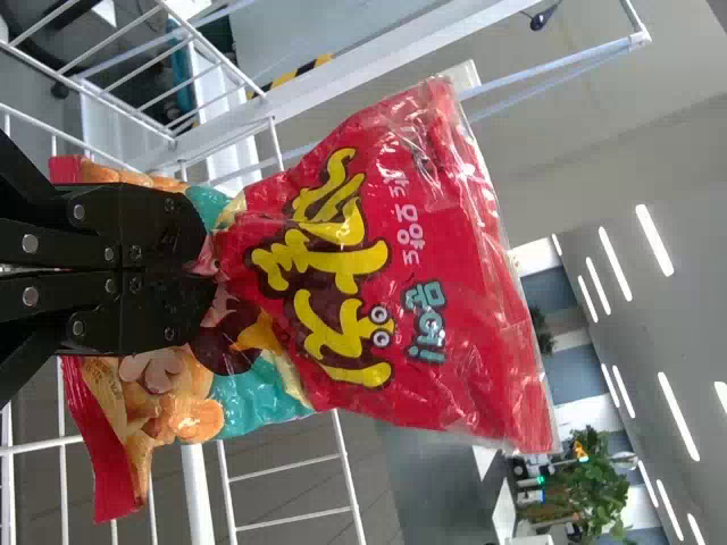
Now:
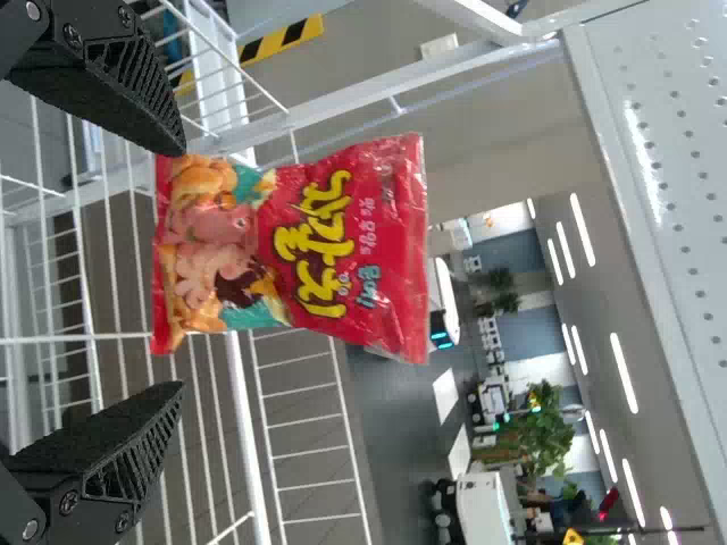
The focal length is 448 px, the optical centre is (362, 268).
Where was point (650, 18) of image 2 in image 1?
out of view
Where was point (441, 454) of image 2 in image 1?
[484, 514]
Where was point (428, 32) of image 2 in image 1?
[443, 60]
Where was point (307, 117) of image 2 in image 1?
[292, 101]
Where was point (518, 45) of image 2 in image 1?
out of view
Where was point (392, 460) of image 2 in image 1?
[430, 525]
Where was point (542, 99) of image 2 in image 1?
[574, 118]
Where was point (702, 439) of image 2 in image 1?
out of view
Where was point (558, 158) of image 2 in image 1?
[595, 182]
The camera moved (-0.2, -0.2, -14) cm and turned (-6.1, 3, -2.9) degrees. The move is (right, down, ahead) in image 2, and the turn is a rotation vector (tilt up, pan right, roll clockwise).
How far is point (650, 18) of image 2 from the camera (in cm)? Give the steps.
In image 1: out of view, so can't triangulate
Depth ≈ 33.4 cm
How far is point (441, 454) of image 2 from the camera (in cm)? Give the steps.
In image 1: (484, 514)
Lens distortion: small
With the camera's turn undone = (484, 514) rotated by (6.1, -3, 2.9) degrees = (443, 458)
Disparity in y = 458 - 454 = 4 px, too small to triangulate
Depth ≈ 525.0 cm
